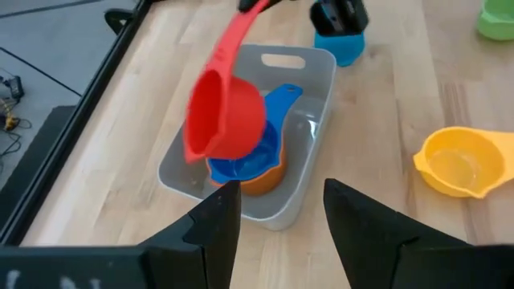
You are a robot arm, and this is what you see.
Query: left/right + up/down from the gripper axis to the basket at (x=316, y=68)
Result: 5.4 centimeters right / 3.9 centimeters up.
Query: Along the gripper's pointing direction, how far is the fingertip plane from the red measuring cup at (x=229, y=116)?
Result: 8.9 centimeters.
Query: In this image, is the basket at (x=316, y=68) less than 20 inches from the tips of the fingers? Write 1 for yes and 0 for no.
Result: 1
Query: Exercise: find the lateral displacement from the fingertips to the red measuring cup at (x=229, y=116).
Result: 3.2 centimeters left.
